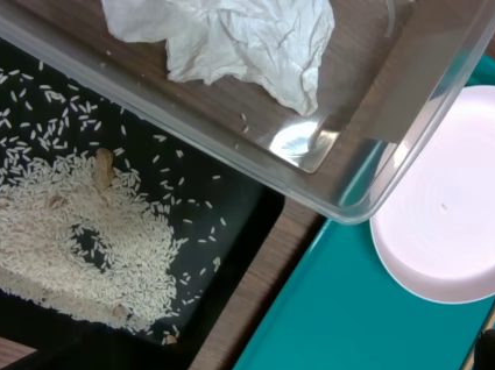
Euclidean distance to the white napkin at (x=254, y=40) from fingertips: 0.228 m
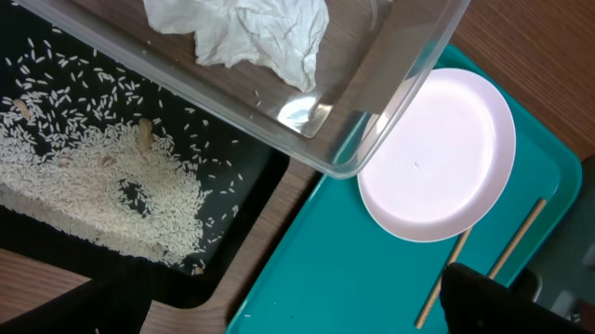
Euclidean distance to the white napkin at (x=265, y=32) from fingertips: 0.228 m
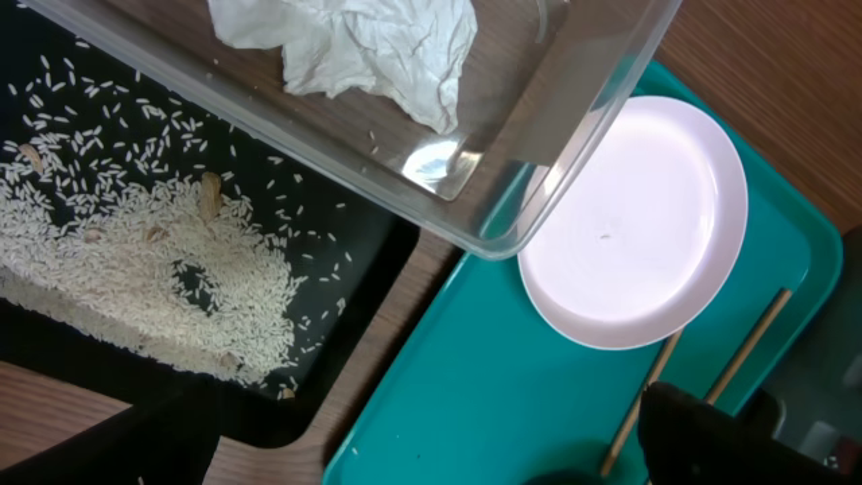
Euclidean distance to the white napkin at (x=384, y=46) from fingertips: 0.228 m
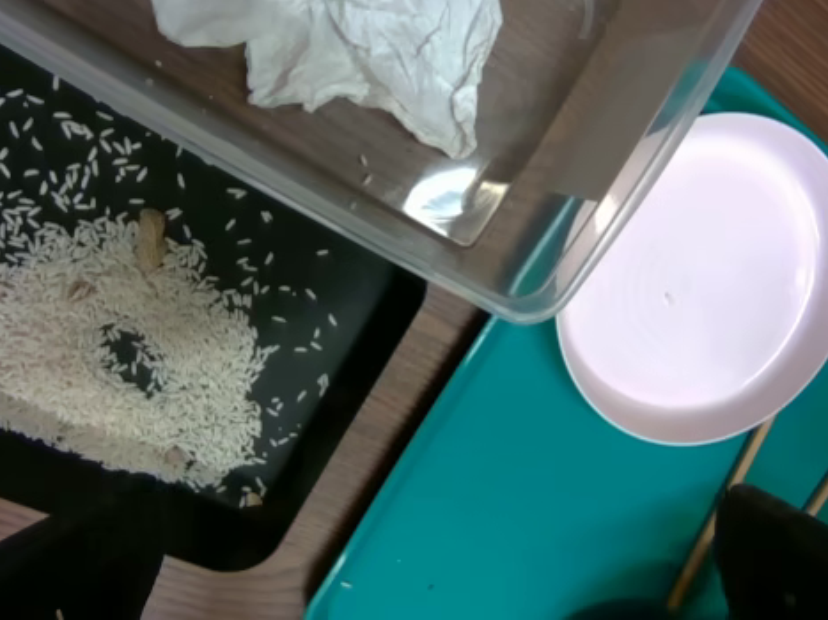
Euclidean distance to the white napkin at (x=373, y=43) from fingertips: 0.227 m
